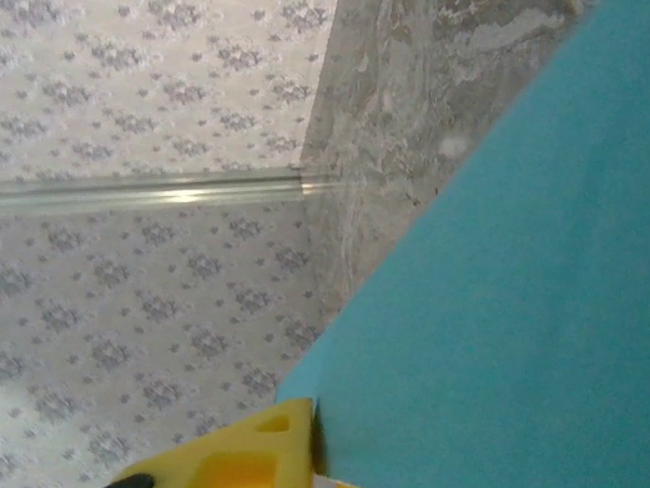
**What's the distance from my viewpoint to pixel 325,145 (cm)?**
Around 58.9 cm.

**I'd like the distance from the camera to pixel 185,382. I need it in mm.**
648 mm from the camera.

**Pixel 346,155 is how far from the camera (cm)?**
Looks like 50.0 cm.

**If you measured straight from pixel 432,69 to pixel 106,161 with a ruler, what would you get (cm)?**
Around 53.0 cm.

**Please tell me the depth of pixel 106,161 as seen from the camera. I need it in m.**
The camera is 0.676 m from pixel 106,161.

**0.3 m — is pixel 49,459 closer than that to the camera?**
No

